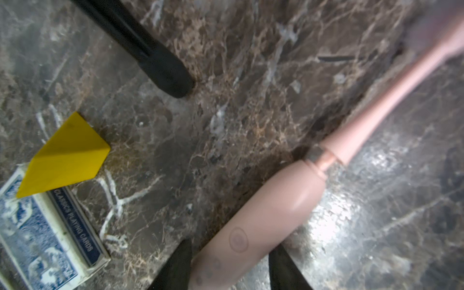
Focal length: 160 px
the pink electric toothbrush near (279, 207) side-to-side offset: right 22 mm
